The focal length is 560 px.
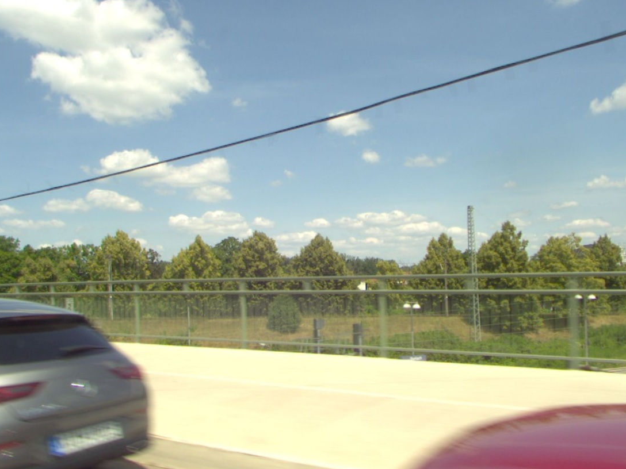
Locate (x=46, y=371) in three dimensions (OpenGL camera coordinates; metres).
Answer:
(-1.64, -0.80, -3.31)

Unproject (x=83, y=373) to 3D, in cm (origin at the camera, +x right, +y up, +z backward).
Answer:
(-149, -86, -350)

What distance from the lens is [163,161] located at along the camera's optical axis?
11.5 metres

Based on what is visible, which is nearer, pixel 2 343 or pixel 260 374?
pixel 2 343

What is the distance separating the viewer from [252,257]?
78077 mm

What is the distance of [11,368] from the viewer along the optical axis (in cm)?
321

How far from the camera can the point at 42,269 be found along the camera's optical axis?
6985cm

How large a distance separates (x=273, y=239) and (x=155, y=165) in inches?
2643

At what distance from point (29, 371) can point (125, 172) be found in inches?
368

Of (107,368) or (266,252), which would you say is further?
(266,252)

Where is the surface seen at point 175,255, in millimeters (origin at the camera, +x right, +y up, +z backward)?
(-19018, -2779, -76868)

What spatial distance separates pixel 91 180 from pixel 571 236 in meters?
72.1

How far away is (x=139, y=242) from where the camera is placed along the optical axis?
7722 cm

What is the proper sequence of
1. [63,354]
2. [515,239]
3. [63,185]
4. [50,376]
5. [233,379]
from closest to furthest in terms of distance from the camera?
[50,376] < [63,354] < [233,379] < [63,185] < [515,239]

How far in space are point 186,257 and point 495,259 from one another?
129 feet

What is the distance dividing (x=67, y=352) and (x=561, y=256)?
79.4m

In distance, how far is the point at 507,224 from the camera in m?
71.2

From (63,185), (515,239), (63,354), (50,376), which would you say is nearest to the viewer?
(50,376)

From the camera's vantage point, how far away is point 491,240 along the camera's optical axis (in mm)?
71344

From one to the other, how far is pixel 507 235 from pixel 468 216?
30.7 ft

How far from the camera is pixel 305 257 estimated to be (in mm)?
79591

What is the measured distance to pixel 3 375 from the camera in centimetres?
313

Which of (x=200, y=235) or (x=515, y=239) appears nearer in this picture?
(x=515, y=239)
